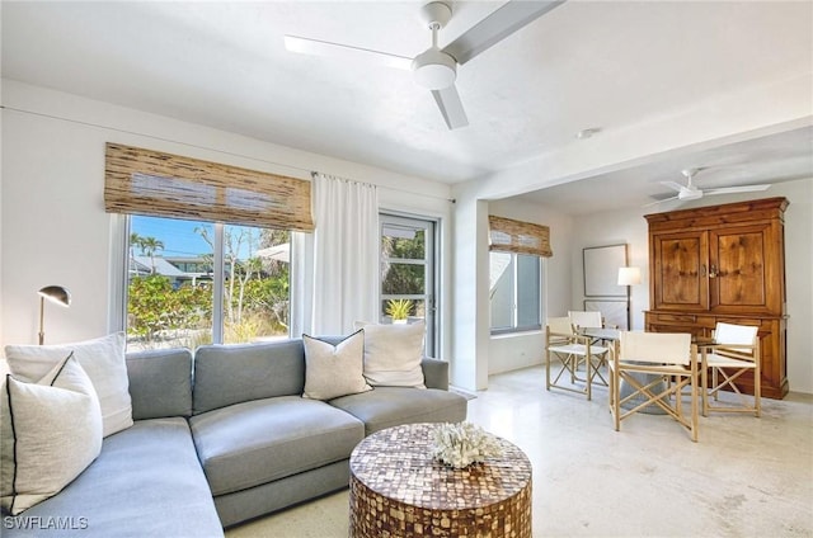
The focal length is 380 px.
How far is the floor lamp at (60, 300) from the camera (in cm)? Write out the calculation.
Endpoints: (42, 286), (42, 345)
True size: about 31.8 cm
Size in pixels = 345 - 286 = 59 px
Distance from the camera = focal length * true size / size in pixels = 380 * 31.8 / 59 = 204.8 cm
